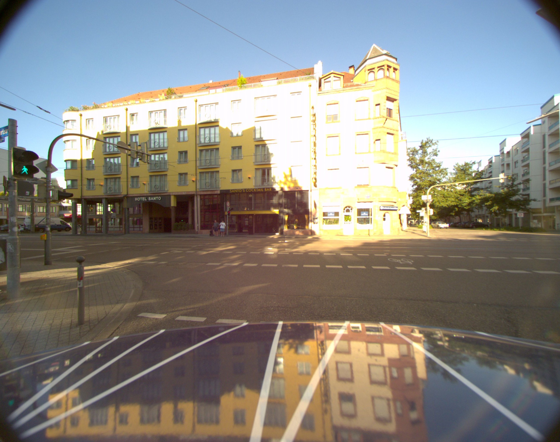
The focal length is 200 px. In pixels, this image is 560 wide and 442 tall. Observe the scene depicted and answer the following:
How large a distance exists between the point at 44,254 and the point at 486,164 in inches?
3688

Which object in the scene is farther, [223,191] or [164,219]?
[164,219]

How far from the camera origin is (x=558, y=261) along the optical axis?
754 cm

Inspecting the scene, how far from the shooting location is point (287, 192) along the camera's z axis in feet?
72.6

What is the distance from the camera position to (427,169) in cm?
4366

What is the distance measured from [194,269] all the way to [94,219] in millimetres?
36555

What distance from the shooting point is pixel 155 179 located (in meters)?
25.2

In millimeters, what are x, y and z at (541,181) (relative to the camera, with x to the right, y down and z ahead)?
(45048, -7199, 34073)

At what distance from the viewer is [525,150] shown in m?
36.7

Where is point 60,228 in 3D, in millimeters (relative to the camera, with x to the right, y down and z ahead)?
(-39124, 917, 34935)

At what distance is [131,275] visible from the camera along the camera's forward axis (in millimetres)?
6234

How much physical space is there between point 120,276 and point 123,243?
12235 millimetres

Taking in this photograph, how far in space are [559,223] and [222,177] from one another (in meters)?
50.1

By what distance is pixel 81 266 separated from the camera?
7828 millimetres

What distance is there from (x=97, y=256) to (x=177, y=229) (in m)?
14.9

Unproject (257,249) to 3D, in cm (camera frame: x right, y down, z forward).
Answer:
(-138, 154, 1157)

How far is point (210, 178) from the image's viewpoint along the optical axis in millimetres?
23661

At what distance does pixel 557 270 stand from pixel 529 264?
0.94 metres

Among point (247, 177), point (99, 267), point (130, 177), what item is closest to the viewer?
point (99, 267)

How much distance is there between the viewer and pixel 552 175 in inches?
1192

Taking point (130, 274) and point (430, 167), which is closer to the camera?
point (130, 274)

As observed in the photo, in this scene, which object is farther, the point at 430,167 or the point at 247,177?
the point at 430,167

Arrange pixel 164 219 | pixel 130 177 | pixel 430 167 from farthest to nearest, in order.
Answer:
1. pixel 430 167
2. pixel 164 219
3. pixel 130 177
